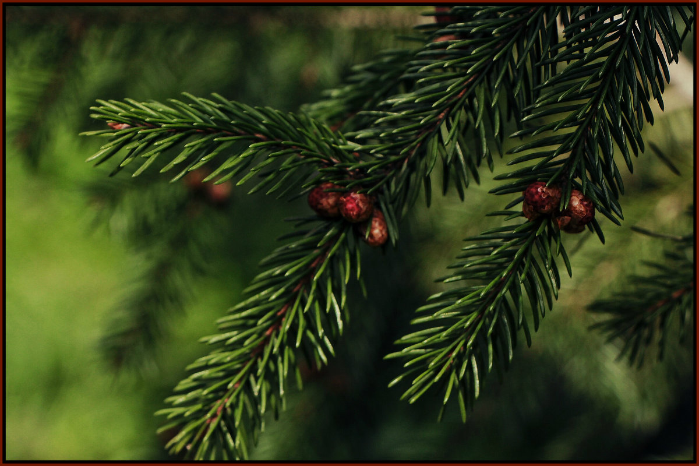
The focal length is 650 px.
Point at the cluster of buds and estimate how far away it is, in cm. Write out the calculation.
Position in the image: (350, 211)
Edge pixels: (312, 189), (388, 233)
Apparent size = sqrt((388 - 312)**2 + (233 - 189)**2) = 88 px
Real size ~ 2.9 cm
Depth = focal length * real size / apparent size = 650 * 2.9 / 88 = 21.4 cm
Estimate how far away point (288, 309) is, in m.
0.22
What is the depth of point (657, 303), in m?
0.27
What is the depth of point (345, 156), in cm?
21.8
